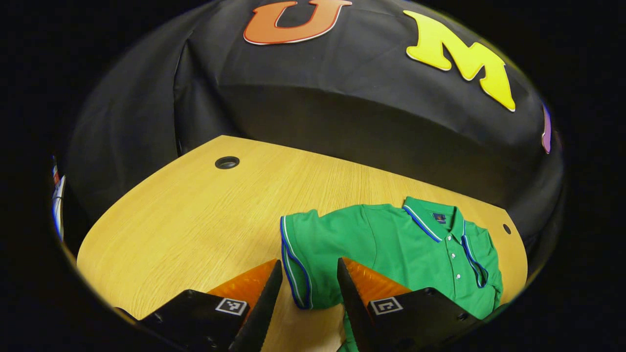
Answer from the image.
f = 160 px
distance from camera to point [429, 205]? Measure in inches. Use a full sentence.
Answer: The camera's distance to point [429, 205] comes out to 9.9 inches.
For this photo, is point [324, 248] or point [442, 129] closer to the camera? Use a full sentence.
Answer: When point [324, 248] and point [442, 129] are compared by distance to the camera, the closer is point [324, 248].
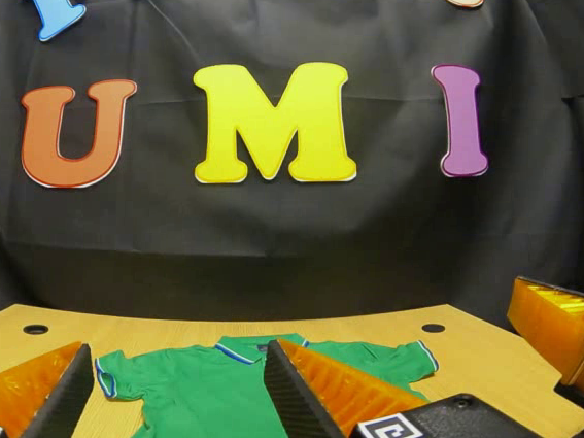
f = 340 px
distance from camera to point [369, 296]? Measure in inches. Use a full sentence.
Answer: The camera's distance to point [369, 296] comes out to 31.0 inches.
